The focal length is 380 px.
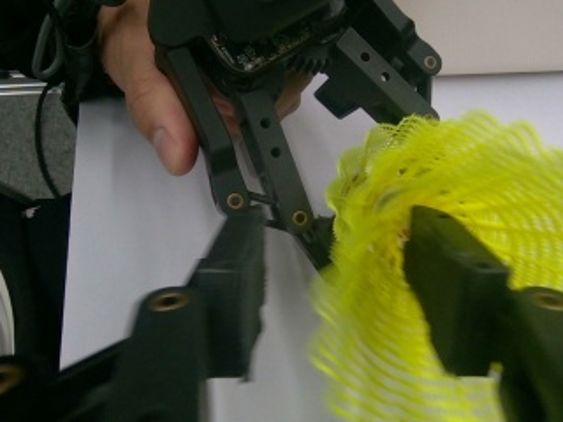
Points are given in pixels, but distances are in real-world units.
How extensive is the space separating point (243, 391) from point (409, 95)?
0.445ft

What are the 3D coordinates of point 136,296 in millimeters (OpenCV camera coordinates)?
(-66, 39, 177)

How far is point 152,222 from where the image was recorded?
197mm

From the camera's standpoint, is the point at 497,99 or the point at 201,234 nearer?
the point at 201,234

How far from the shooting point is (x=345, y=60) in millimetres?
135

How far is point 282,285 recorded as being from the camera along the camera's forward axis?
18.5 cm

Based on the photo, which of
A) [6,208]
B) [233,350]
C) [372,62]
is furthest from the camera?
[6,208]

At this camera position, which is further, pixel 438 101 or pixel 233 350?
pixel 438 101

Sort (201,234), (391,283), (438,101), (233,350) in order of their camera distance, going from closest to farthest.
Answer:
1. (233,350)
2. (391,283)
3. (201,234)
4. (438,101)

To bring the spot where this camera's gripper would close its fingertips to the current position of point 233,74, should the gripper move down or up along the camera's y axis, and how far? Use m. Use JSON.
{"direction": "up", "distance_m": 0.052}

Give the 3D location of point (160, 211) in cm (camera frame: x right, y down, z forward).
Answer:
(-6.1, 0.0, 20.0)

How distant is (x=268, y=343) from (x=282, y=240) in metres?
0.052

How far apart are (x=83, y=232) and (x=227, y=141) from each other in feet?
0.361

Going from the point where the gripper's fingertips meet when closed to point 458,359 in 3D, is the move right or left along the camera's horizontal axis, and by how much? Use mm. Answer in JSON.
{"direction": "right", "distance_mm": 18}

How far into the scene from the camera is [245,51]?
120mm

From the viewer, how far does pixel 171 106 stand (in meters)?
0.128

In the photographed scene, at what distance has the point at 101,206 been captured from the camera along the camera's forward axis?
19.9 centimetres

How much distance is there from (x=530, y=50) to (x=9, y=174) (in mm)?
1290

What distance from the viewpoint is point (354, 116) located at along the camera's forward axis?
0.245 metres

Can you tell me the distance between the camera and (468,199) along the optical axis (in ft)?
0.385

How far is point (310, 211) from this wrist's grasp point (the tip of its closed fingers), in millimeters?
21

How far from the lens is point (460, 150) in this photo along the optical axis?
0.333 feet

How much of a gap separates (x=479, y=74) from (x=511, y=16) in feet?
0.175

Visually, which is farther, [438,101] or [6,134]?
[6,134]

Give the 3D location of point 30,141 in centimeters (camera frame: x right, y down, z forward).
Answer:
(-75.4, -21.0, 119.3)

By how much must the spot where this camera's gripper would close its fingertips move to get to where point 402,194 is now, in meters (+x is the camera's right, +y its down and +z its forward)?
(0.021, -0.014, 0.002)
